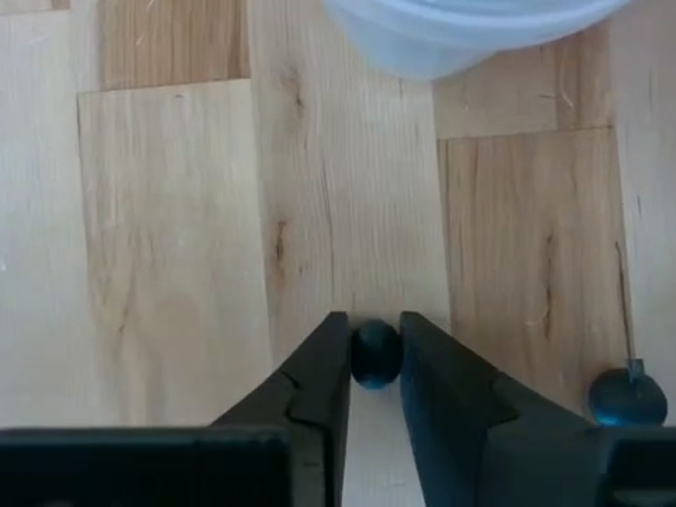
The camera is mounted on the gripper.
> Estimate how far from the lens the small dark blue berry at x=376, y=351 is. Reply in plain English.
Its depth is about 3.9 inches.
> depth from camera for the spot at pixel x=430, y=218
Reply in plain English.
Close to 4.1 inches.
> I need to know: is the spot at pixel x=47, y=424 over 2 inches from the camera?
yes
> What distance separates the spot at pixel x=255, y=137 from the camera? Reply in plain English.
I'd estimate 4.2 inches.
